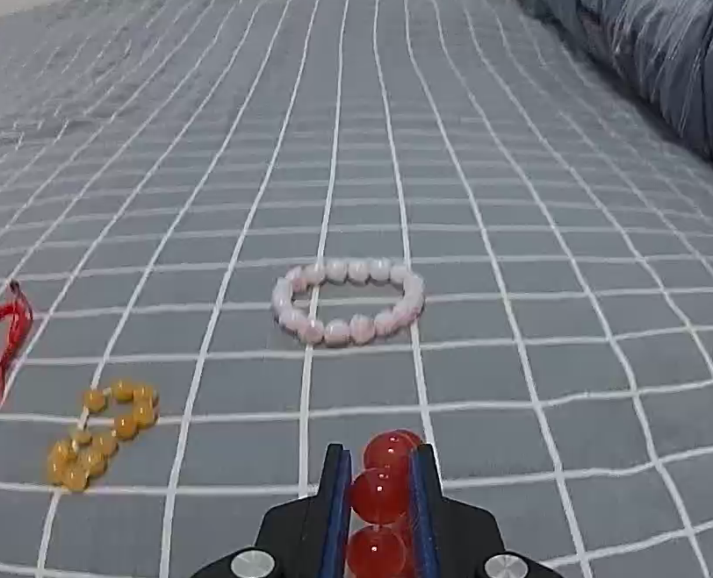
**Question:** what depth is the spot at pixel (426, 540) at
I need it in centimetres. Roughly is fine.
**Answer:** ~8 centimetres.

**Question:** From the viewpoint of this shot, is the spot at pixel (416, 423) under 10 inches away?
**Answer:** Yep.

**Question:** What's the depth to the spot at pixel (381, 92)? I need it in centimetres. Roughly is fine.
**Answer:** ~58 centimetres.

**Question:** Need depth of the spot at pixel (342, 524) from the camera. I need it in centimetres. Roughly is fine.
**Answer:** ~9 centimetres.

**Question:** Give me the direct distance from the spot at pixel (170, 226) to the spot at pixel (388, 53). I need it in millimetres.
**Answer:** ~482 millimetres.

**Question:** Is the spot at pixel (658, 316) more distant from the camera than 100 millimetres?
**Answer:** Yep.

